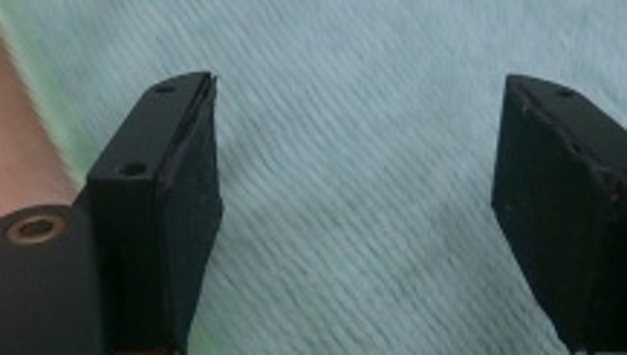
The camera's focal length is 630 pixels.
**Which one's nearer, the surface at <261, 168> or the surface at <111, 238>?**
surface at <111, 238>

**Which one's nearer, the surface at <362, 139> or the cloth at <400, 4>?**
surface at <362, 139>

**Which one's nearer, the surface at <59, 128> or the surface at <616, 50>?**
surface at <59, 128>

